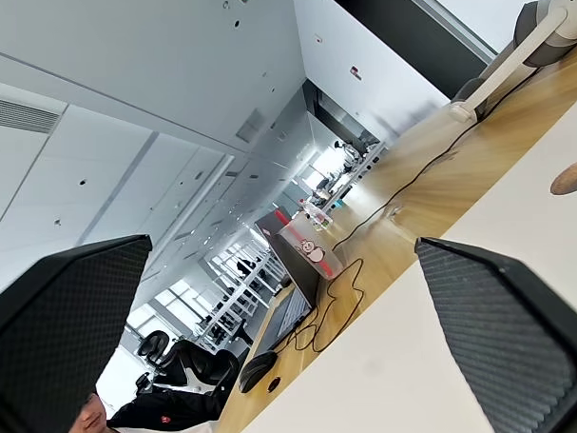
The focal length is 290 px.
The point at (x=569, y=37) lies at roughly 48 cm from the camera.
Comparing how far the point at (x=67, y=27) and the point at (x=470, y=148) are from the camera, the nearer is the point at (x=470, y=148).
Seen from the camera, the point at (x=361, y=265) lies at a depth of 63 cm.
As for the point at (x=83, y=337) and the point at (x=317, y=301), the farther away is the point at (x=317, y=301).
